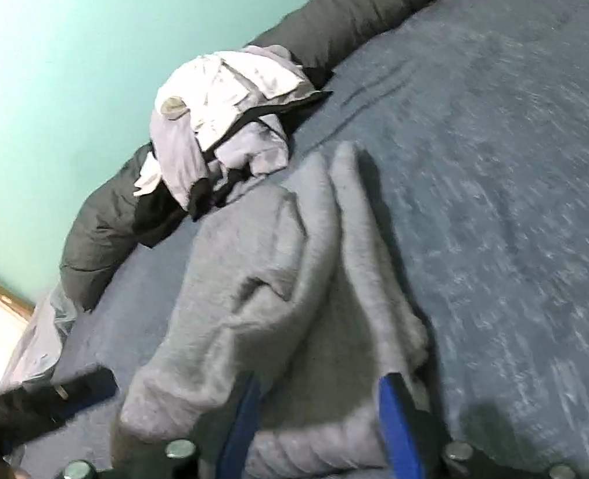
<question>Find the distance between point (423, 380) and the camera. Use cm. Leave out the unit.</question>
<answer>16.0</answer>
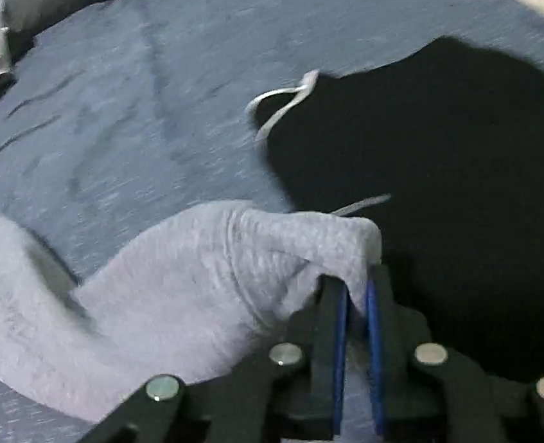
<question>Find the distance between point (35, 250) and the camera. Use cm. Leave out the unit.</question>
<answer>29.3</answer>
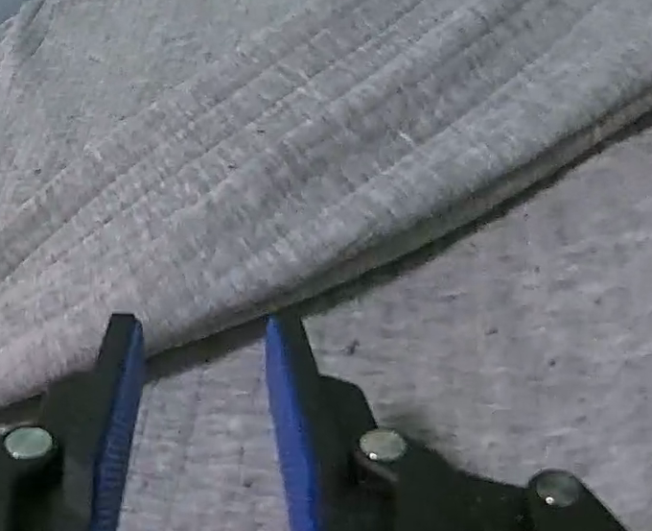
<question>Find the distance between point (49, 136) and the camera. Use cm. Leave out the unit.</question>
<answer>29.9</answer>
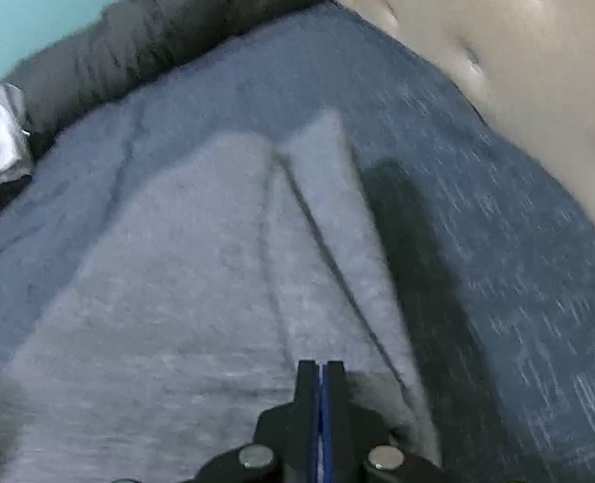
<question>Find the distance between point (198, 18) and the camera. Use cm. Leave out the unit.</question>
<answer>69.1</answer>
